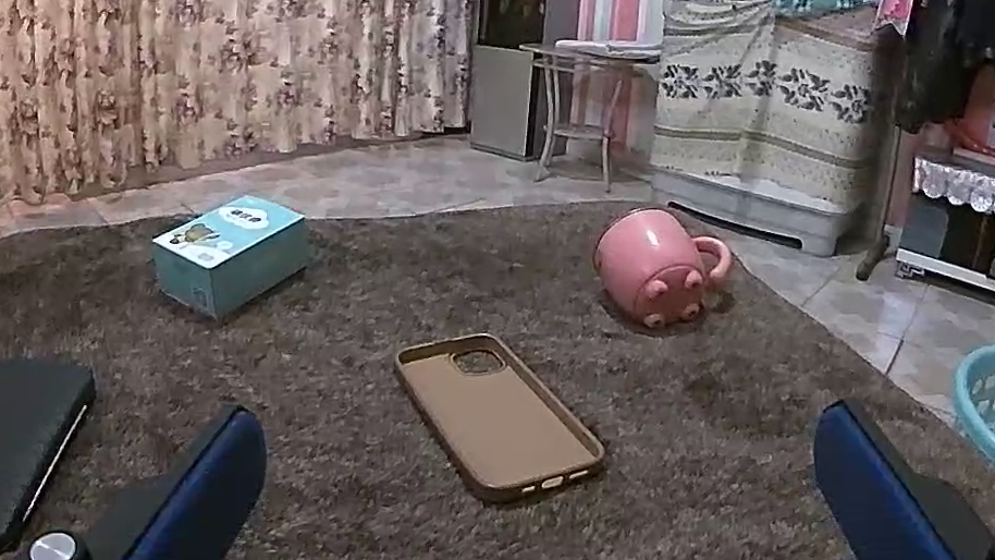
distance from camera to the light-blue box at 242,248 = 456 mm
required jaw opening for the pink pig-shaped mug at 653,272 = 90 mm
